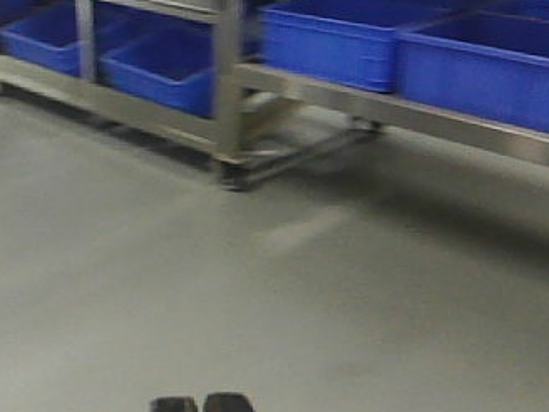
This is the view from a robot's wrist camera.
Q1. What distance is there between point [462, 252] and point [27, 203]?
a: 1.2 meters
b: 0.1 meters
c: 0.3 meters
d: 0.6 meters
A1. a: 1.2 meters

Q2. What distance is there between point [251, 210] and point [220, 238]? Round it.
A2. 0.2 meters

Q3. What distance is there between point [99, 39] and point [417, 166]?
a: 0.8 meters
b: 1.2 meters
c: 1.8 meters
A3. b: 1.2 meters

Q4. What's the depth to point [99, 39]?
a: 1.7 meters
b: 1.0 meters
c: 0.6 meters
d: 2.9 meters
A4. d: 2.9 meters

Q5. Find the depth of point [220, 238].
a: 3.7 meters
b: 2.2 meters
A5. b: 2.2 meters

